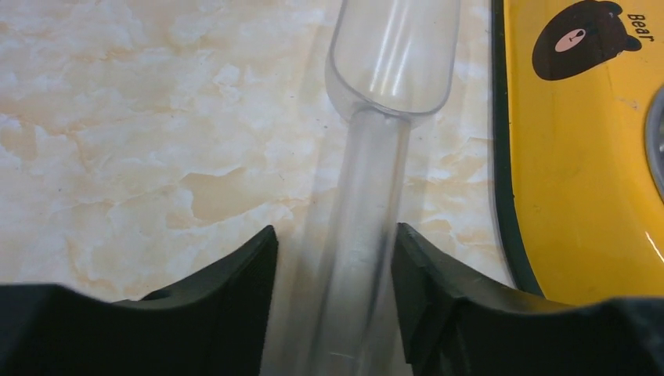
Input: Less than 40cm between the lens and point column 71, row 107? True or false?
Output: true
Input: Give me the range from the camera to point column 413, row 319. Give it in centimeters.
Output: About 10.7cm from the camera.
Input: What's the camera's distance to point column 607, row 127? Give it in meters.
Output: I'd estimate 0.139m.
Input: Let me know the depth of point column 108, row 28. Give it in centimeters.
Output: Maybe 21.7cm.
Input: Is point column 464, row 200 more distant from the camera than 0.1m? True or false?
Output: true
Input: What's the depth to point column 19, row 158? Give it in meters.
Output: Looks like 0.170m.
